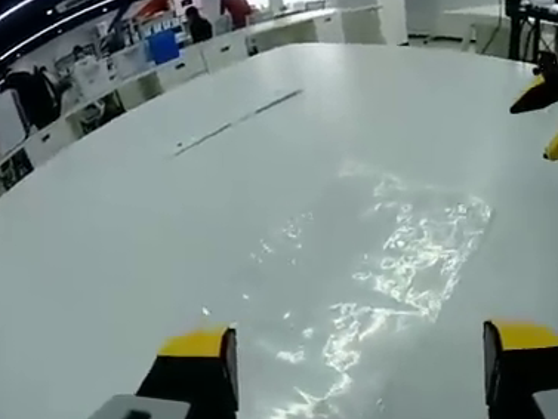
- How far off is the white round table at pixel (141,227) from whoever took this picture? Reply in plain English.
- The depth is 14.5in.
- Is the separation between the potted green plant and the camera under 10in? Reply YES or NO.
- I'd need a view that shows the potted green plant, and this one doesn't.
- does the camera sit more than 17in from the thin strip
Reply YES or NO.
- YES
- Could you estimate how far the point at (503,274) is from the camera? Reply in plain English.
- Around 7.2in.
